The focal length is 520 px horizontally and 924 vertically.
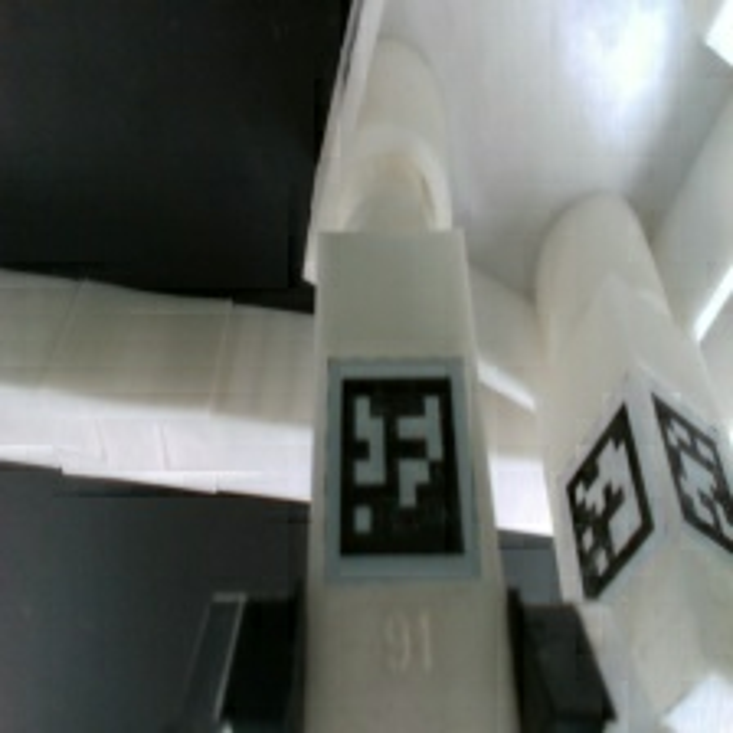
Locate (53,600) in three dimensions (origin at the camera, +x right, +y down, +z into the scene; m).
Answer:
(-0.156, 0.066, 0.254)

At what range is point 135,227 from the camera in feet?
0.548

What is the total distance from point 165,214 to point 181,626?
0.465ft

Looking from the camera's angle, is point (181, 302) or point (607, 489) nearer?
point (607, 489)

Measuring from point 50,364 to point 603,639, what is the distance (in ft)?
0.518

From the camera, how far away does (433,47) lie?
0.140 m

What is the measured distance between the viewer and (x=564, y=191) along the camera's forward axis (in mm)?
154

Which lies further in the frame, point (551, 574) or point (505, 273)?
point (551, 574)

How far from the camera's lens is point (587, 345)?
0.134 m

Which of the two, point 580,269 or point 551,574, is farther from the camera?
point 551,574

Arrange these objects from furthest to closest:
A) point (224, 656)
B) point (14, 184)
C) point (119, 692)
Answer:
point (119, 692) → point (14, 184) → point (224, 656)

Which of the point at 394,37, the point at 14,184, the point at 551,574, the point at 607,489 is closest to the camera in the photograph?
the point at 607,489

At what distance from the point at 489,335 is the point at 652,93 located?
0.057 metres

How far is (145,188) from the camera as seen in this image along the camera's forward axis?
6.35 inches

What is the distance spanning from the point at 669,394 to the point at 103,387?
0.505 ft

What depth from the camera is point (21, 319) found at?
0.543ft

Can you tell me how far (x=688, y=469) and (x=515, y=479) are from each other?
0.183 feet

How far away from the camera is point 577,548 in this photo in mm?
123

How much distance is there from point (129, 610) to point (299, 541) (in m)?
0.094

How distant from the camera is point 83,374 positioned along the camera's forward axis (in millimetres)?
158

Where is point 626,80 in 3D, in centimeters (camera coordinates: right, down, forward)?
(6.9, -4.3, 14.0)

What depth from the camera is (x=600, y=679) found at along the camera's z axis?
0.214ft

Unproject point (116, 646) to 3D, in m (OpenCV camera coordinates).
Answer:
(-0.133, 0.083, 0.270)
